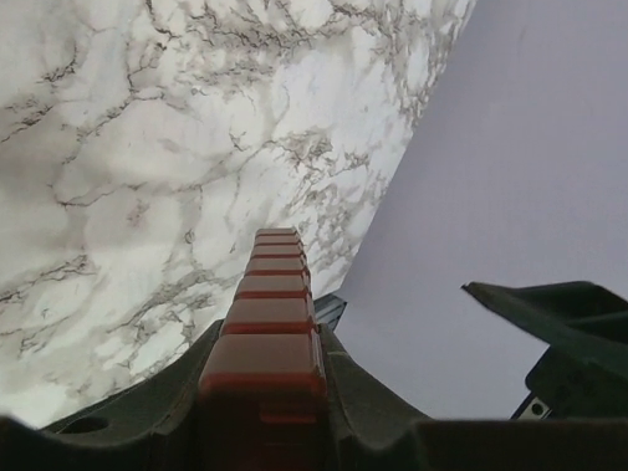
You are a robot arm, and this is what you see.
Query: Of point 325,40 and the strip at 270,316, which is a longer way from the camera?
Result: point 325,40
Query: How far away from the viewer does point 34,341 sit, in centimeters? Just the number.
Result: 23.8
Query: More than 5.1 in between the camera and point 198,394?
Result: nope
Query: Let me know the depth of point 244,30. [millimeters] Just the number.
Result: 276
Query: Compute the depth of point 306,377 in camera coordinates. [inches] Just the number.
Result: 3.4
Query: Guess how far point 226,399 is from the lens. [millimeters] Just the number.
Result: 81
